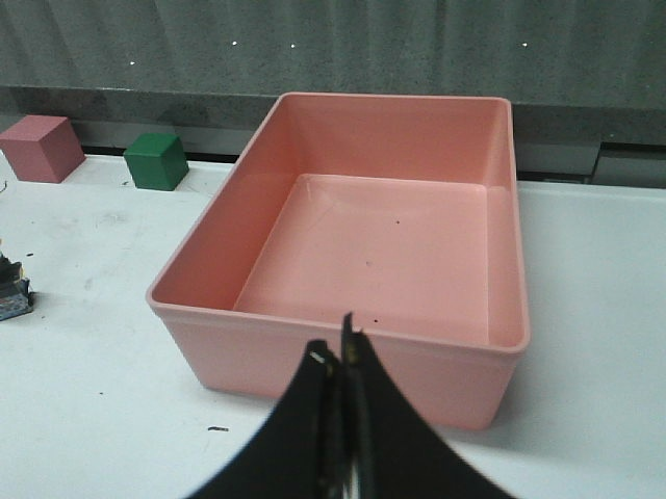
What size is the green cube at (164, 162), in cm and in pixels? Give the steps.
Actual size ≈ 6.8 cm
Edge pixels: (126, 162), (186, 162)
Size in pixels = 186 - 126 = 60 px
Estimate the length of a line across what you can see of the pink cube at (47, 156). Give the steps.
Actual size ≈ 9.3 cm
Edge pixels: (24, 117), (61, 180)
Size in pixels = √((61 - 24)² + (180 - 117)²) = 73 px
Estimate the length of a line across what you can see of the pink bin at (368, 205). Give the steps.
Actual size ≈ 23.8 cm
Edge pixels: (174, 255), (522, 264)
Size in pixels = √((522 - 174)² + (264 - 255)²) = 348 px
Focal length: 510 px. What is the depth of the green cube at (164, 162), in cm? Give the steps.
Depth = focal length · actual size / size in pixels = 510 · 6.8 / 60 = 57.8 cm
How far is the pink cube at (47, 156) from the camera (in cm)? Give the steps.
Depth = focal length · actual size / size in pixels = 510 · 9.3 / 73 = 65.0 cm
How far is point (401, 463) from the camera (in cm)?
6.8
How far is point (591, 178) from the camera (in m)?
0.572
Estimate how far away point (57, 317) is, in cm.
46.8
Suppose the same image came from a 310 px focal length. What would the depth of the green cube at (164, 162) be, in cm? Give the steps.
Depth = focal length · actual size / size in pixels = 310 · 6.8 / 60 = 35.1 cm
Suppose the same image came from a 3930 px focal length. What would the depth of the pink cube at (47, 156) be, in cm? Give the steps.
Depth = focal length · actual size / size in pixels = 3930 · 9.3 / 73 = 500.7 cm
